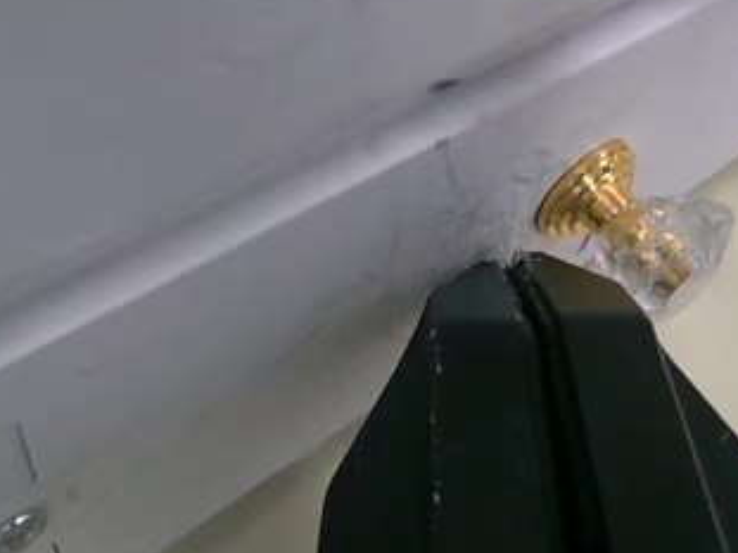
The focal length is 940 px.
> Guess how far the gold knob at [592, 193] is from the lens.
10 cm.
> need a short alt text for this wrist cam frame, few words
Black gripper beside a clear, gold-based knob
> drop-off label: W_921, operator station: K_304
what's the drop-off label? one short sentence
The drop-off label is W_921.
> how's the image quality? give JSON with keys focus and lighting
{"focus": "slightly soft", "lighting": "dim, with shadow around the gripper"}
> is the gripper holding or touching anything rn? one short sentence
The closed black jaws have their tips up against the scuffed white surface, and they don't appear to be holding anything.
